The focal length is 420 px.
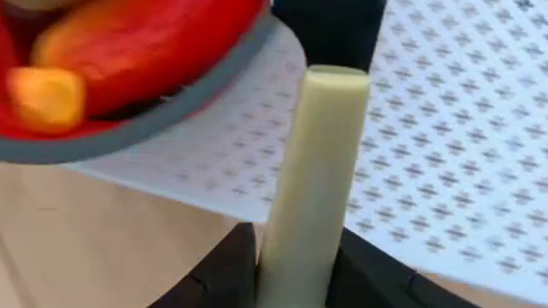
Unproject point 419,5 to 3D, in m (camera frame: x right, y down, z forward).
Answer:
(0.076, -0.078, 0.226)

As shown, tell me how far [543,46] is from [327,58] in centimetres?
17.9

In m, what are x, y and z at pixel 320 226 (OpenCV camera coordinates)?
(0.009, 0.015, 0.086)

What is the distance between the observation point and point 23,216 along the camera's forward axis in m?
0.375

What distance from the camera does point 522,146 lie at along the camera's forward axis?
203 millimetres

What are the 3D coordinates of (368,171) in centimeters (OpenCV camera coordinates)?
(4.7, 0.9, 20.9)

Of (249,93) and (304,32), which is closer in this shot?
(304,32)

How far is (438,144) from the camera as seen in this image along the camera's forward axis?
209 mm

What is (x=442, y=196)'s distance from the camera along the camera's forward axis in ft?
0.665

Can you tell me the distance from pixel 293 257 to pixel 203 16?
127mm

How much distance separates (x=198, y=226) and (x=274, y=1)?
293 millimetres

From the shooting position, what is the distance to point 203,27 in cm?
18.0

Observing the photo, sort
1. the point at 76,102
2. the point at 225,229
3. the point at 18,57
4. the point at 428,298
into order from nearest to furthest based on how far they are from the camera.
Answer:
the point at 428,298
the point at 76,102
the point at 18,57
the point at 225,229

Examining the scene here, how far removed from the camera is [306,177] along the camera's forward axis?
0.083 meters

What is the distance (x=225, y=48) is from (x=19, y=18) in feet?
0.372

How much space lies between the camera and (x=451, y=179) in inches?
8.03

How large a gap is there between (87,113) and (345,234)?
141mm

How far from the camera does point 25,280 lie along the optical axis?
360 mm

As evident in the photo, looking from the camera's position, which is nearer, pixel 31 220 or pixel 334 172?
pixel 334 172

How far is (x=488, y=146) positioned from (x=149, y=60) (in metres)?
0.164

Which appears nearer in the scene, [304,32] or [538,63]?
[304,32]

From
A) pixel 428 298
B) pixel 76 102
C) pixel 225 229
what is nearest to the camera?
pixel 428 298

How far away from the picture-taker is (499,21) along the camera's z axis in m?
0.219
